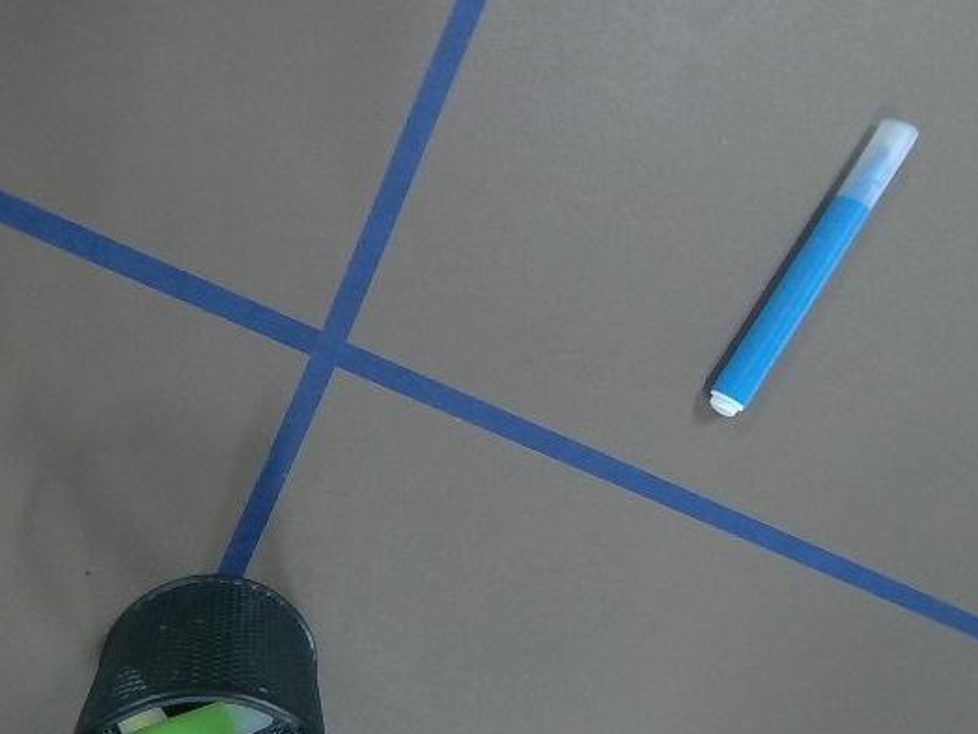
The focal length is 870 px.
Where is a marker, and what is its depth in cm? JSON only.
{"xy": [894, 139], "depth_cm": 34.6}
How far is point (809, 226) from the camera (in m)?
0.354
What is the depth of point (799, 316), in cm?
35.0
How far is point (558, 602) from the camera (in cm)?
36.9
